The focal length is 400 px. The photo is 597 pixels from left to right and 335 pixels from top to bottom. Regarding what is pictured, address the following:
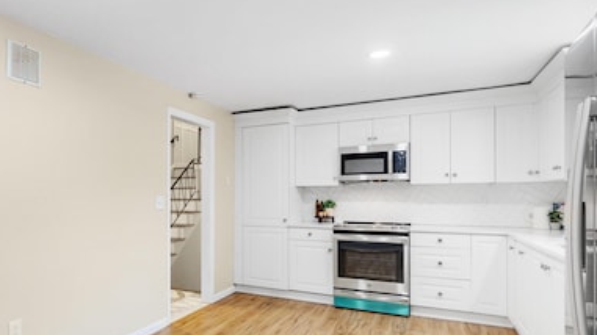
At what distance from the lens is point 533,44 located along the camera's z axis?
11.1 feet

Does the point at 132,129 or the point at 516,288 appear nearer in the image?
the point at 132,129

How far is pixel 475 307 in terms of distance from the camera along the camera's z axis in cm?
428

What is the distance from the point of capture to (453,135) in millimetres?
4673

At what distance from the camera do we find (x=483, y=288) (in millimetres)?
4269

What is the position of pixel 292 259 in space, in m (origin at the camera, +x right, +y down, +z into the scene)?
(-0.11, 1.13, 4.90)

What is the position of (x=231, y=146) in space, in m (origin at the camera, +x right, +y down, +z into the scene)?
(-0.91, -0.27, 5.16)

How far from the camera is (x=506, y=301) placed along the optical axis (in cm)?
419

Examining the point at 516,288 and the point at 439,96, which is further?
the point at 439,96

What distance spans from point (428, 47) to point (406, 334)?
2.50 m

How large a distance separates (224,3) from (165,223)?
220 centimetres

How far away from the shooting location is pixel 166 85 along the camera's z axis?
3.81 m

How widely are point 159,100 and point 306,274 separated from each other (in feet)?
8.69

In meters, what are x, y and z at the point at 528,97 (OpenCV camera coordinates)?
(2.17, -0.65, 4.46)

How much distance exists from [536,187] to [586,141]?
12.6ft

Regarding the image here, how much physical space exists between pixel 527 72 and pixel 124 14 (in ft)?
11.5

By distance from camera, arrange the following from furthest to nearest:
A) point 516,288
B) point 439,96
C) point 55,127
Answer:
point 439,96, point 516,288, point 55,127

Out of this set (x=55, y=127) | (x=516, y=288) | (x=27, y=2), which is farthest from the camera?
(x=516, y=288)

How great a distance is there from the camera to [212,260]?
4570 millimetres

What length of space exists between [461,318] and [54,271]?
3.93 m

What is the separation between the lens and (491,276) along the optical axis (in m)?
4.26

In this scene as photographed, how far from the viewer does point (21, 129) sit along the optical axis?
2297mm
